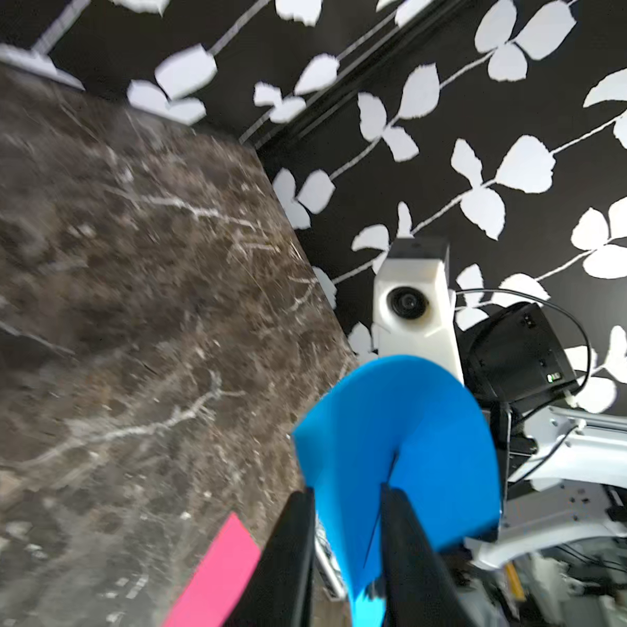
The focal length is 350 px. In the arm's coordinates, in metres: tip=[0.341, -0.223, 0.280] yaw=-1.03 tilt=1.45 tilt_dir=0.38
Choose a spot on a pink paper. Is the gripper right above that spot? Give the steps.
Pink paper: at (216, 586)
Spot straight below the gripper: left of the image
Offset right in the image ≈ 0.164 m
Offset up in the image ≈ 0.056 m
Image right, in the arm's axes = (cos(yaw), sin(yaw)) = (cos(-1.03), sin(-1.03)) = (0.515, -0.857)
Image up, in the arm's axes = (-sin(yaw), cos(yaw)) = (0.857, 0.515)
Move = offset right × image right + offset up × image up = 0.164 × (0.515, -0.857) + 0.056 × (0.857, 0.515) = (0.132, -0.112) m
Target = tip + move = (0.341, -0.223) + (0.132, -0.112) = (0.473, -0.335) m
Distance to move = √(0.132² + (-0.112)²) = 0.173 m
Lined up (within 0.02 m)? 0.173 ≥ 0.02, so no
